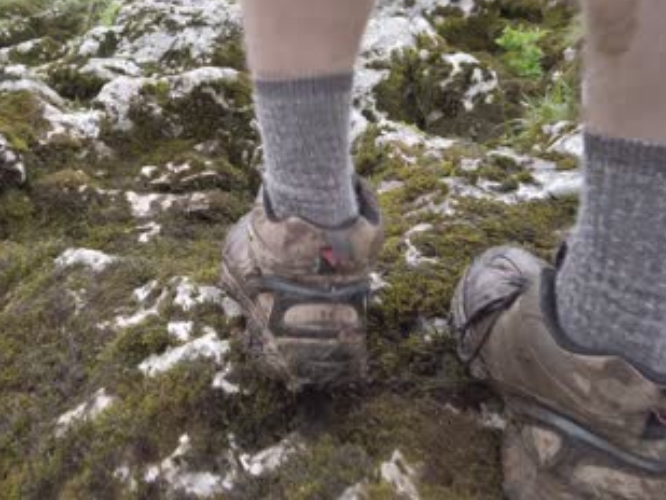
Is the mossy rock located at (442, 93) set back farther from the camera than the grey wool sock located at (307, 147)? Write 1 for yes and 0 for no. 1
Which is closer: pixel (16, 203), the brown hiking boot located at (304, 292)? The brown hiking boot located at (304, 292).
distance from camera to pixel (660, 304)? 53.3 cm.
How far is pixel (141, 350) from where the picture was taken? 72.5 cm.
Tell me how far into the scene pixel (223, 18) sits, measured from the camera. 174.3 cm.
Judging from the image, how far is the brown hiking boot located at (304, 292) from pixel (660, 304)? 24.1 cm.
